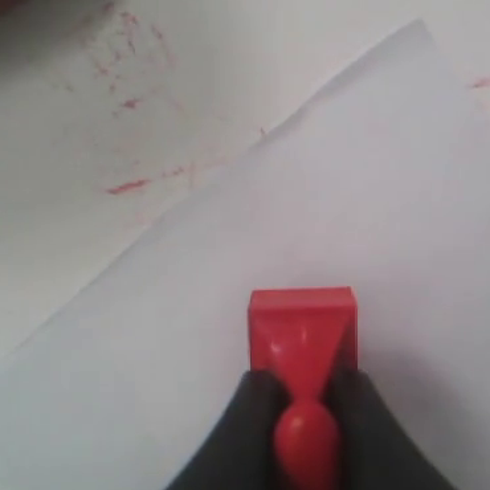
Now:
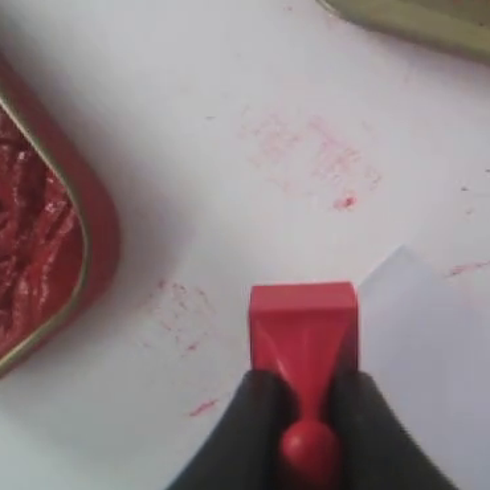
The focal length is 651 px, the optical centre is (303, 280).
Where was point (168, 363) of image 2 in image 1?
[95, 119]
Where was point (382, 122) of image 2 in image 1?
out of view
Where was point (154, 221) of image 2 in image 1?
out of view
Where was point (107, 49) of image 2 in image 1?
out of view
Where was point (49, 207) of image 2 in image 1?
out of view
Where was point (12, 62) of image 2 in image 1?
out of view
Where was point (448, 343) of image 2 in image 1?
[446, 168]
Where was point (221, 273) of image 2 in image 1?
[190, 14]
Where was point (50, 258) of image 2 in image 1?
out of view
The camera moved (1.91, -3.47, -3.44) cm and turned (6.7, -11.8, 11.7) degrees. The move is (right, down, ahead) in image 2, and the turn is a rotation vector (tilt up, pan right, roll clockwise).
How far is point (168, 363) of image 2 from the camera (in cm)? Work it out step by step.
Same point in image 1: (95, 119)
Lens distortion: small
Without the rotation = (95, 119) rotated by (-6.7, 11.8, -11.7) degrees = (219, 232)
Shift in y = 232 - 363 = -131 px
Pixels from centre = 232 - 280 = -48 px
Depth = (focal length * move down - pixels from centre * move ahead) / shift = (651 * (-3.47) - (-48) * (-3.44)) / (-131) = (-2258.97 - 165.12) / (-131) = -2424.09 / (-131) = 18.5 cm
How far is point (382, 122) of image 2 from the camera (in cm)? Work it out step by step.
Same point in image 1: out of view, so can't triangulate
Estimated depth ≈ 17.3 cm
